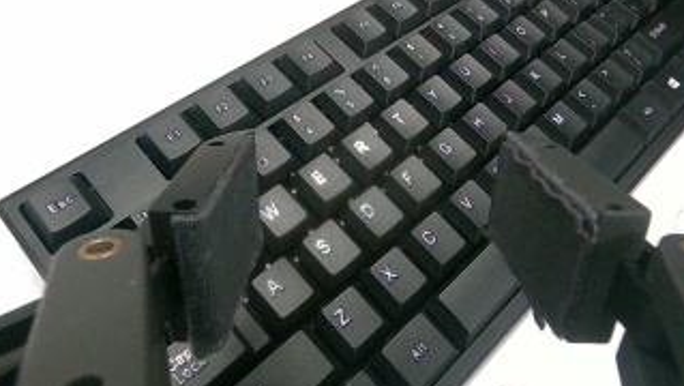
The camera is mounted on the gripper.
<question>i need the depth for the keyboard located at x=406, y=114
Answer in a sentence.</question>
<answer>The keyboard located at x=406, y=114 is at a depth of 16.6 centimetres.</answer>
<question>Of the surface at x=37, y=28 and the surface at x=243, y=324, which has the smaller depth? Answer in a sentence.</question>
<answer>Of the surface at x=243, y=324 and the surface at x=37, y=28, the one nearer the lens is the surface at x=243, y=324.</answer>
<question>Please tell me the depth of the surface at x=541, y=367 as seen from the camera. Answer in a sentence.</question>
<answer>The camera sees the surface at x=541, y=367 at a depth of 15.0 centimetres.</answer>
<question>Is the surface at x=655, y=299 or the surface at x=46, y=84 the nearer one? Answer in a sentence.</question>
<answer>In the depth comparison of the surface at x=655, y=299 and the surface at x=46, y=84, the closer one is the surface at x=655, y=299.</answer>
<question>For this image, determine the depth of the surface at x=264, y=301. Answer in a sentence.</question>
<answer>The surface at x=264, y=301 has a depth from the camera of 12.8 centimetres.</answer>
<question>How far away from the viewer does the surface at x=635, y=187 sit? Answer in a sentence.</question>
<answer>The surface at x=635, y=187 appears at a camera distance of 17.6 centimetres.</answer>
<question>Measure the keyboard located at x=406, y=114 to the surface at x=635, y=187, straight line. Answer in a sentence.</question>
<answer>The direct distance between the keyboard located at x=406, y=114 and the surface at x=635, y=187 works out to 9.4 centimetres.</answer>
